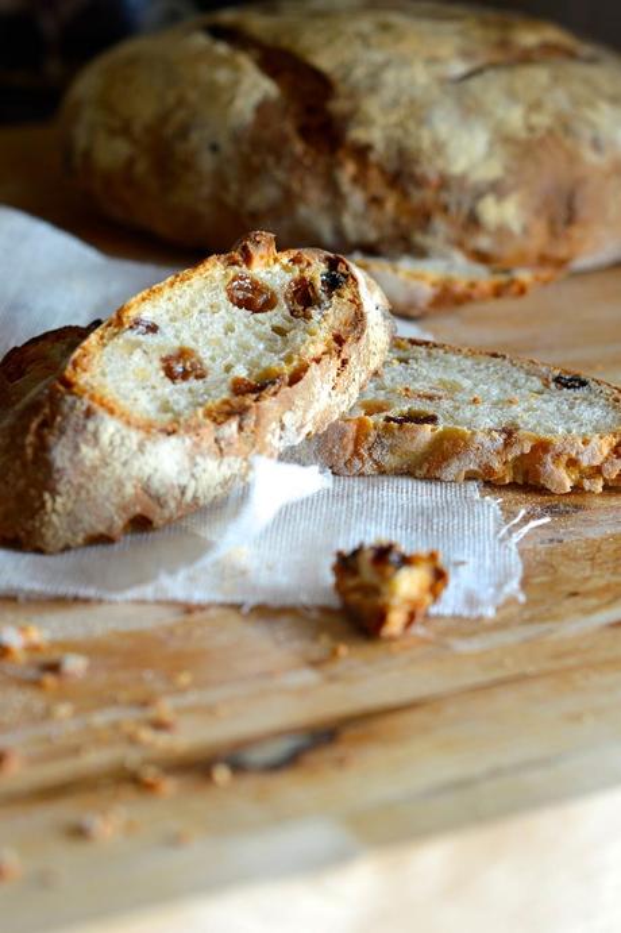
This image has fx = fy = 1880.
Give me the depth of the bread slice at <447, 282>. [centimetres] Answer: The bread slice at <447, 282> sits about 64.1 cm away.
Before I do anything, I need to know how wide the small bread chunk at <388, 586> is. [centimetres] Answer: Somewhere near 2.7 cm.
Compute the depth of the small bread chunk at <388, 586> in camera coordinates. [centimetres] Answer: Roughly 45.9 cm from the viewpoint.
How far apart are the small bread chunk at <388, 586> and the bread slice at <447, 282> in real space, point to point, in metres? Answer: Around 0.206 m, point to point.
